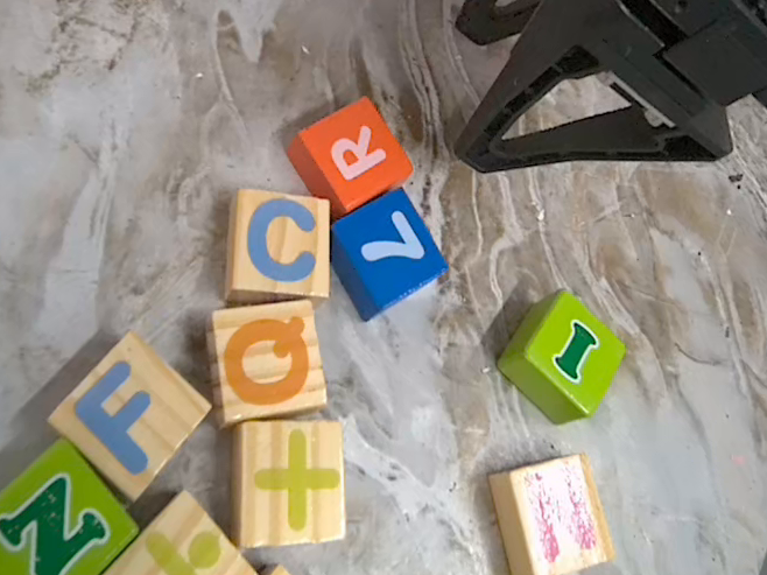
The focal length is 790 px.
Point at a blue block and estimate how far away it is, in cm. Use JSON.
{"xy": [388, 260], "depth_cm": 24.6}
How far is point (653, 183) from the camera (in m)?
0.32
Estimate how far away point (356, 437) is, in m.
0.24
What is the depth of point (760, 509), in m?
0.28
